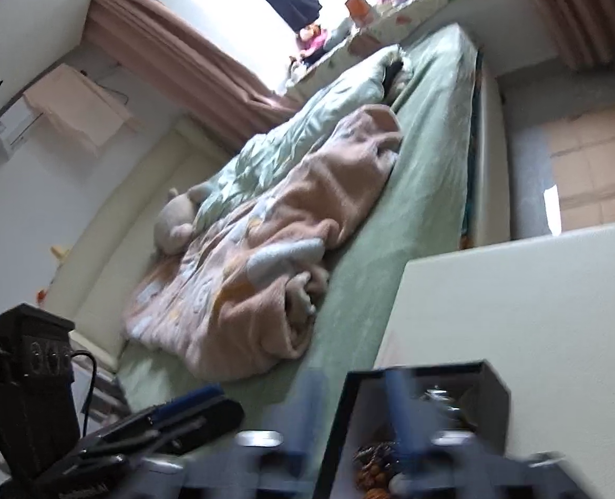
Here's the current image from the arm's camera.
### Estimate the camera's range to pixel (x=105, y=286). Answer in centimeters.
178.4 cm

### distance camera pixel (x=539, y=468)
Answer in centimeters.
4.8 cm

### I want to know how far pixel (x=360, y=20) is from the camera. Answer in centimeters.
143.9 cm

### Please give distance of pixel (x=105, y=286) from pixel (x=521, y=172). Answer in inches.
88.1 in

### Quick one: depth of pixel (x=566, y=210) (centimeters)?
66.5 cm

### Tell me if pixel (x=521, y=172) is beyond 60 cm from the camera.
yes

